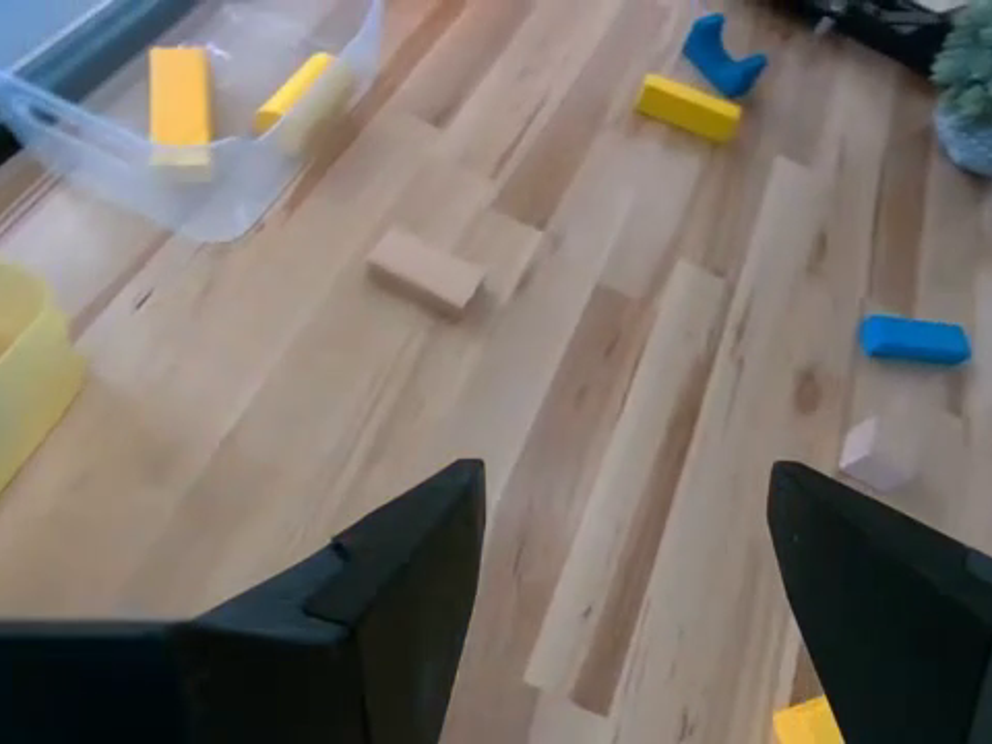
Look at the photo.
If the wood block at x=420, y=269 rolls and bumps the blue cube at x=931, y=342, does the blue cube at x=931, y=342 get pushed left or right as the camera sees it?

right

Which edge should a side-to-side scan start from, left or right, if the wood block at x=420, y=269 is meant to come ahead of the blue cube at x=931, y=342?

left

